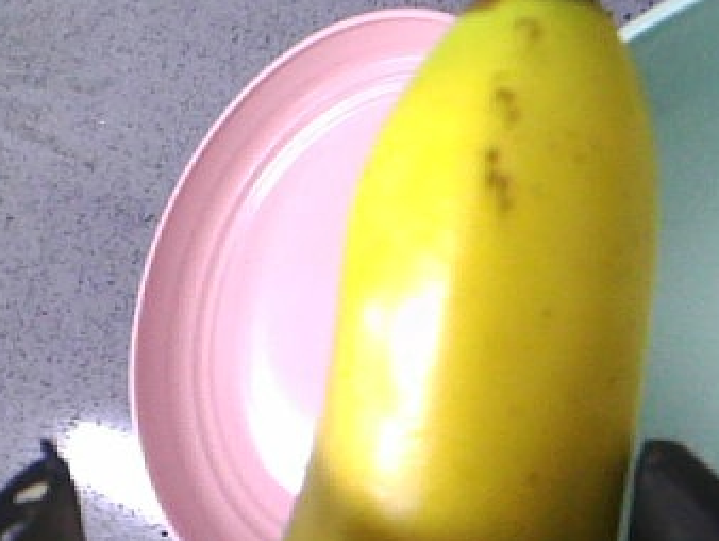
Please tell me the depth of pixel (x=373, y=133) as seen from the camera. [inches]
It's roughly 15.0 inches from the lens.
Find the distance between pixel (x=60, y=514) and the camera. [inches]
The depth is 4.1 inches.
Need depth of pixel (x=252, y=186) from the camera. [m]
Close to 0.415 metres.
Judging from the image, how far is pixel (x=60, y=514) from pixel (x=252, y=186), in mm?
I get 317 millimetres.
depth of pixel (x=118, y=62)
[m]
0.537 metres, roughly.
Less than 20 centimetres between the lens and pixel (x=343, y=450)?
Yep
